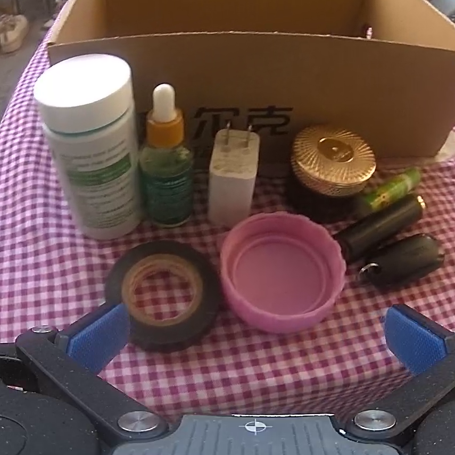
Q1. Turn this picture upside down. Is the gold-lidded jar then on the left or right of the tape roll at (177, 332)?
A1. left

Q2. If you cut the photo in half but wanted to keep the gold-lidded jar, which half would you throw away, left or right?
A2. left

